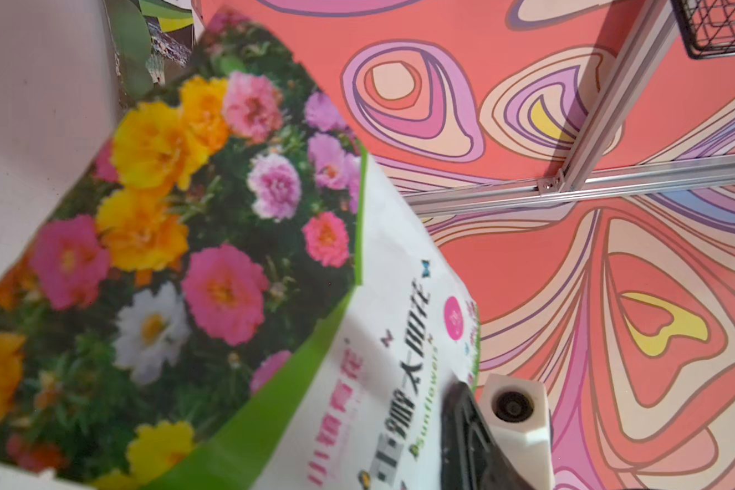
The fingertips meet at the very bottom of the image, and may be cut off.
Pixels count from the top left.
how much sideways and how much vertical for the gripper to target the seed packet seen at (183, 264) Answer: 2.7 cm to the left / 5.4 cm up
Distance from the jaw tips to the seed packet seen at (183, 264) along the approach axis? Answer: 0.7 cm
